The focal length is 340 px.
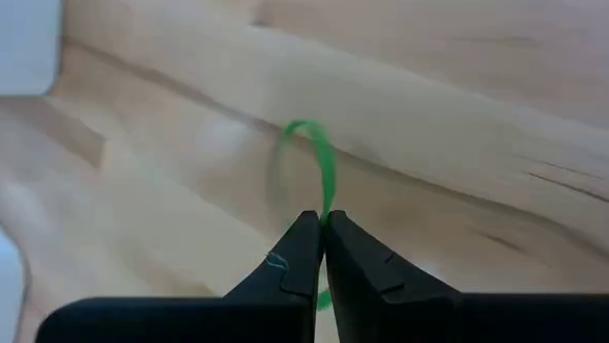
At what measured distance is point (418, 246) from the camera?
5.05 inches

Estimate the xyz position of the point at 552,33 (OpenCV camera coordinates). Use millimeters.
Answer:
(76, -42, 105)

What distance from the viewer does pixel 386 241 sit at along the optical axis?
133 mm

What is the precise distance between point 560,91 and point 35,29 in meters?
0.270

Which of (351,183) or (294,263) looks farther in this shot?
(351,183)

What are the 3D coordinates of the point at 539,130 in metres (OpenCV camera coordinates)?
(0.074, -0.013, 0.109)

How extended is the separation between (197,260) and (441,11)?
0.520 feet

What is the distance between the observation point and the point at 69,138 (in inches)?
8.81

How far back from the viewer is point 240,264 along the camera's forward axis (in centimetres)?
16.6

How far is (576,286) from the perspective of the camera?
108mm

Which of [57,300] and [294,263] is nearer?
[294,263]

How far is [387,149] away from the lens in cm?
13.0

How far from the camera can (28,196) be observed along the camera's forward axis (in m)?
0.256

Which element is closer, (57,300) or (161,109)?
(161,109)

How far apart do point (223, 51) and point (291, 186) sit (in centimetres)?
7.2

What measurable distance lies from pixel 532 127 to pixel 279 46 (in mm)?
100

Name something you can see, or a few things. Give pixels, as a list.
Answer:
- green rubber band (320,156)

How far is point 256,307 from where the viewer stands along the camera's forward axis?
0.035m
